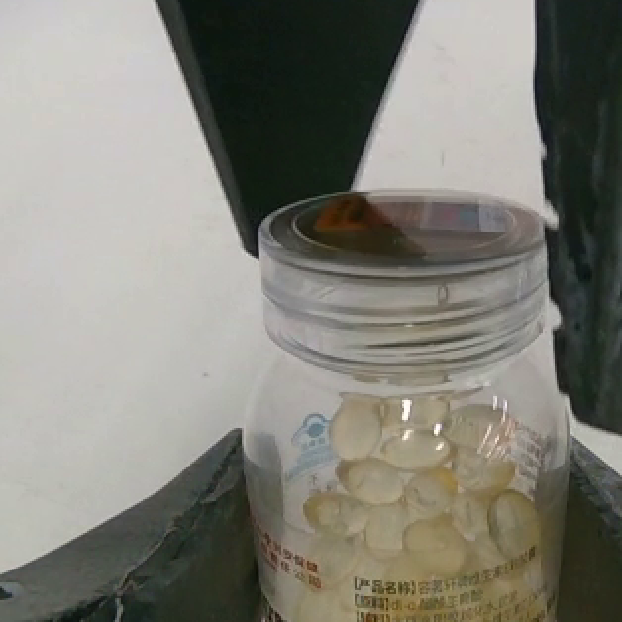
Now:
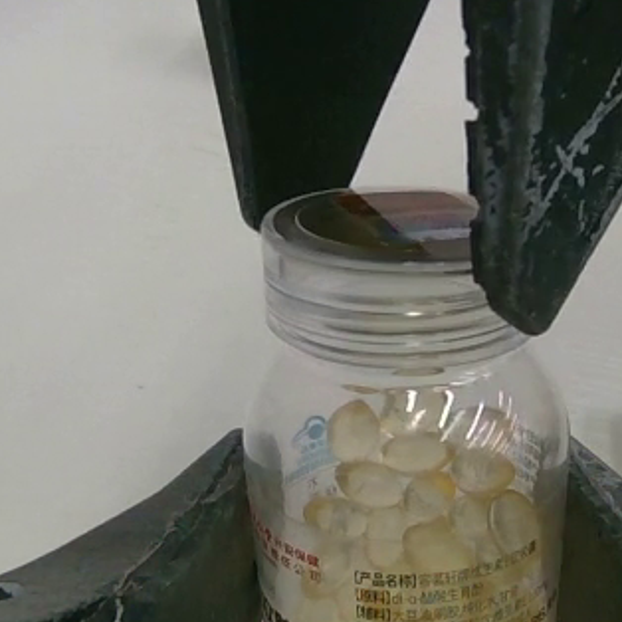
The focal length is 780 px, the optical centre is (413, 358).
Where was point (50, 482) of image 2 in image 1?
[123, 476]
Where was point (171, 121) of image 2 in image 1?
hidden
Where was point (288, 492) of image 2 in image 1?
moved
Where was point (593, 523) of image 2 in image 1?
on the gripper
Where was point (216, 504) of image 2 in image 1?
on the gripper
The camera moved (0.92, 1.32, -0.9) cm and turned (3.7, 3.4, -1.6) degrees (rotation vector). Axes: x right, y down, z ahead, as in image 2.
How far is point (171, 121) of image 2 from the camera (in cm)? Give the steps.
In image 1: hidden, so can't triangulate
Depth: about 45.6 cm
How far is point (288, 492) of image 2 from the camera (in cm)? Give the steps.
In image 1: it moved, so can't triangulate
Depth: about 10.7 cm
